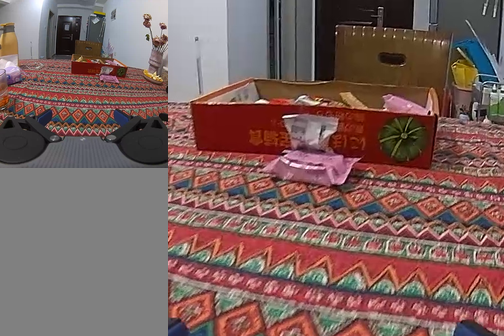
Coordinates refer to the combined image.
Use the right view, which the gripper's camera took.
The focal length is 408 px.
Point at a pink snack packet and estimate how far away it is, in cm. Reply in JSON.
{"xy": [316, 165], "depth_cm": 43.9}
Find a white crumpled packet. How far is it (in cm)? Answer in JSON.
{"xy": [307, 130], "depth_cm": 46.1}
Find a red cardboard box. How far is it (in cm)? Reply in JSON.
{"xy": [234, 128], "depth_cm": 52.4}
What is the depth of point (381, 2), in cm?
428.3
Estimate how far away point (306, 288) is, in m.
0.28
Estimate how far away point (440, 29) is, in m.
2.77
